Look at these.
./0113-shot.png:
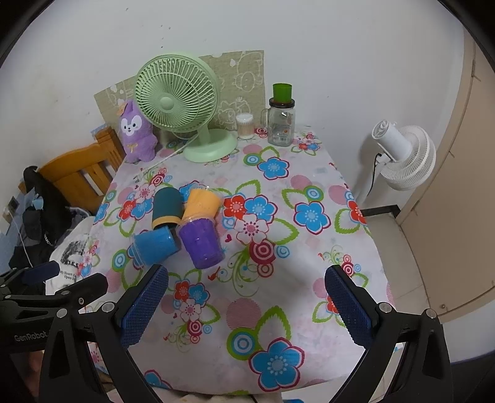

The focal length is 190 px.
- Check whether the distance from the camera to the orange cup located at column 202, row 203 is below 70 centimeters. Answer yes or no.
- yes
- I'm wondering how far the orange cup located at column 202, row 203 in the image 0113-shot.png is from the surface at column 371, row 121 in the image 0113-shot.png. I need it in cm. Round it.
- A straight line from the surface at column 371, row 121 in the image 0113-shot.png to the orange cup located at column 202, row 203 in the image 0113-shot.png would be 76 centimeters long.
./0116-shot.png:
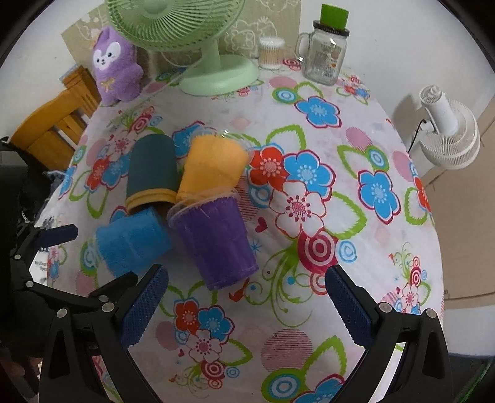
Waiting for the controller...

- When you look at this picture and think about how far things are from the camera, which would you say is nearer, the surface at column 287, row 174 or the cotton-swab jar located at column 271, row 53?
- In the comparison between the surface at column 287, row 174 and the cotton-swab jar located at column 271, row 53, the closer to the camera is the surface at column 287, row 174.
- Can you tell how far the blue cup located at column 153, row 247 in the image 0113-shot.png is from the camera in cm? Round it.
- Along the camera's viewing axis, the blue cup located at column 153, row 247 in the image 0113-shot.png is 31 centimeters out.
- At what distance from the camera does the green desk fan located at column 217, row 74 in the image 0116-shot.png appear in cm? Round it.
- In camera coordinates, the green desk fan located at column 217, row 74 in the image 0116-shot.png has a depth of 31 centimeters.
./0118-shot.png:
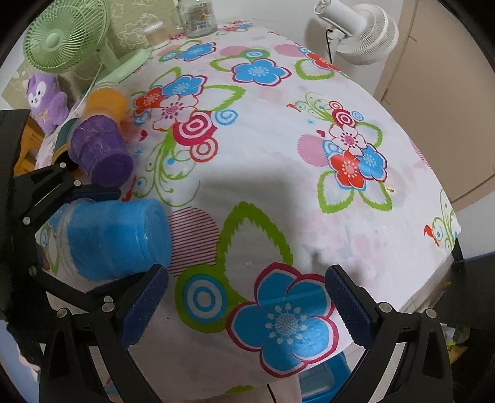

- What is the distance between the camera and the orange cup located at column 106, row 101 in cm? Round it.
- In camera coordinates, the orange cup located at column 106, row 101 has a depth of 17 centimeters.
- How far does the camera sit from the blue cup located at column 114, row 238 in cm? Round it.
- The z-distance from the camera to the blue cup located at column 114, row 238 is 10 centimeters.
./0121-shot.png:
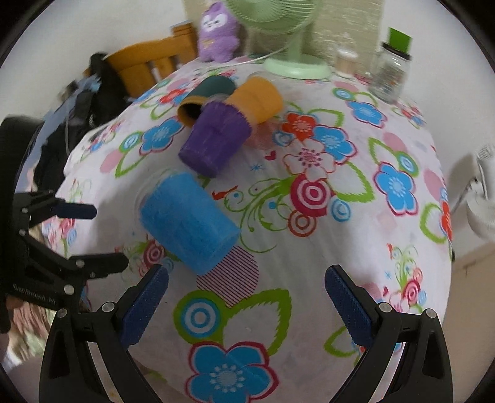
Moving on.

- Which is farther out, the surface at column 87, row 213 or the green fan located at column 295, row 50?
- Of the two, the surface at column 87, row 213 and the green fan located at column 295, row 50, the farther is the green fan located at column 295, row 50.
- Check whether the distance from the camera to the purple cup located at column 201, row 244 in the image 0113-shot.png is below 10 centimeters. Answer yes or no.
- no
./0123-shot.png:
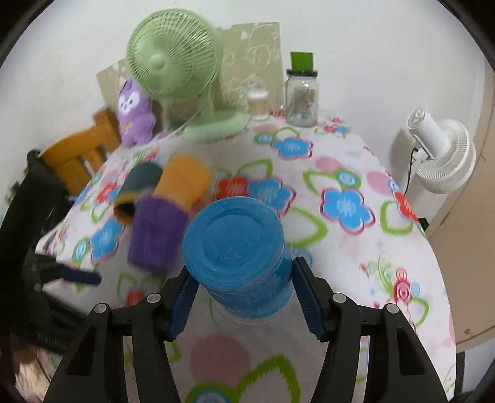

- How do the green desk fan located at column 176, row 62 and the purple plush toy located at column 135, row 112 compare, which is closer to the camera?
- Of the green desk fan located at column 176, row 62 and the purple plush toy located at column 135, row 112, the camera is closer to the green desk fan.
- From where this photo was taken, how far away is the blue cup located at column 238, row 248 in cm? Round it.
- The range from the camera to the blue cup located at column 238, row 248 is 9 centimeters.
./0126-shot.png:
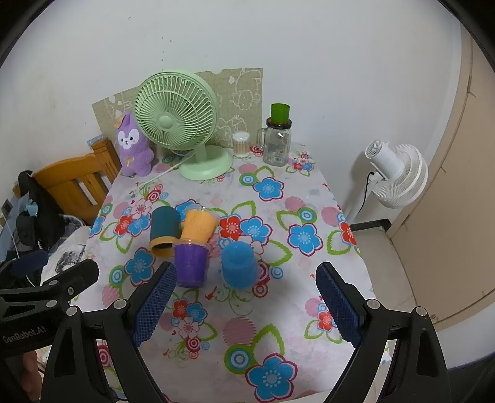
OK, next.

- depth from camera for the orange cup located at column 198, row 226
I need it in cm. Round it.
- The camera sees the orange cup located at column 198, row 226 at a depth of 36 centimeters.
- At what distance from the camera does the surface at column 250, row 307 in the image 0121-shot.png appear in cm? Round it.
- The estimated depth of the surface at column 250, row 307 in the image 0121-shot.png from the camera is 16 centimeters.
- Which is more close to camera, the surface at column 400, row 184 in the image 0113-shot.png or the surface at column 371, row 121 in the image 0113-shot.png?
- Out of the surface at column 400, row 184 in the image 0113-shot.png and the surface at column 371, row 121 in the image 0113-shot.png, closest to the camera is the surface at column 400, row 184 in the image 0113-shot.png.
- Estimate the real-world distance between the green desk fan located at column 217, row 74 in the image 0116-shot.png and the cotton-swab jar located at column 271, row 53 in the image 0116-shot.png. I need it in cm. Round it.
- The straight-line distance between the green desk fan located at column 217, row 74 in the image 0116-shot.png and the cotton-swab jar located at column 271, row 53 in the image 0116-shot.png is 13 centimeters.
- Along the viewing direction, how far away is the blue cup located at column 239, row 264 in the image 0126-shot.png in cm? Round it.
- The range from the camera to the blue cup located at column 239, row 264 in the image 0126-shot.png is 29 centimeters.
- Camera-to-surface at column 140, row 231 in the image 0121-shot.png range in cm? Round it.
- The photo places the surface at column 140, row 231 in the image 0121-shot.png at a depth of 20 centimeters.
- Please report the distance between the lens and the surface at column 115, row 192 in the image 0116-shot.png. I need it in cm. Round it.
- From the lens, the surface at column 115, row 192 in the image 0116-shot.png is about 25 centimeters away.
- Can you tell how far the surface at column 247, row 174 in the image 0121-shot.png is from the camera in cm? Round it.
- The depth of the surface at column 247, row 174 in the image 0121-shot.png is 22 centimeters.
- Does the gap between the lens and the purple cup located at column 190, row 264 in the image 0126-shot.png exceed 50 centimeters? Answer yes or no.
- no
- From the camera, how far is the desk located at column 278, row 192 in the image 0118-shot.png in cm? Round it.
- The photo places the desk located at column 278, row 192 in the image 0118-shot.png at a depth of 16 centimeters.
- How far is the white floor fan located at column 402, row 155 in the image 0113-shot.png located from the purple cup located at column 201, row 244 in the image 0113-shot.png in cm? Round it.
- The Euclidean distance from the white floor fan located at column 402, row 155 in the image 0113-shot.png to the purple cup located at column 201, row 244 in the image 0113-shot.png measures 73 centimeters.
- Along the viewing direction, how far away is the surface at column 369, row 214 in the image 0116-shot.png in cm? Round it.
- The scene depth at the surface at column 369, row 214 in the image 0116-shot.png is 21 centimeters.
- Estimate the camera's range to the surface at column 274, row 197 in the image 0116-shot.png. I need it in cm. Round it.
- The photo places the surface at column 274, row 197 in the image 0116-shot.png at a depth of 23 centimeters.
